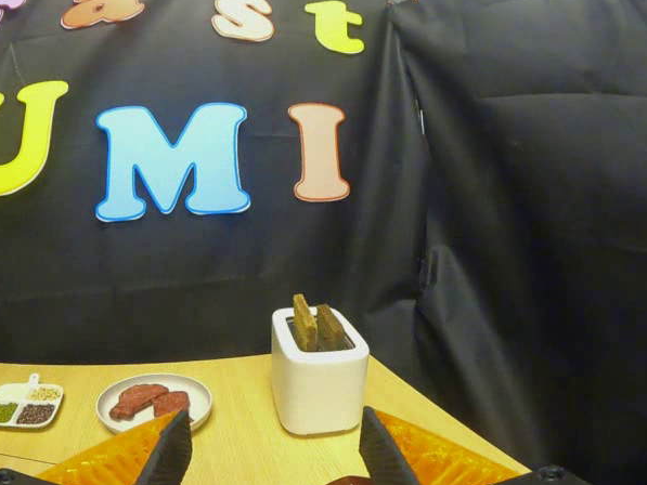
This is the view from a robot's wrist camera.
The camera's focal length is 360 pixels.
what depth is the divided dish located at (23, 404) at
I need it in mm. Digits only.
378
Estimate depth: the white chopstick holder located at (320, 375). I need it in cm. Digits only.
43.5
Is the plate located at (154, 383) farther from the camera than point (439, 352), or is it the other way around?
point (439, 352)
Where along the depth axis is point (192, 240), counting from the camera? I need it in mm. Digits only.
823
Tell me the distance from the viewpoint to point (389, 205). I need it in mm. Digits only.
1091
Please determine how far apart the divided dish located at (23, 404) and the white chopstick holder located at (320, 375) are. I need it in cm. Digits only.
55.9
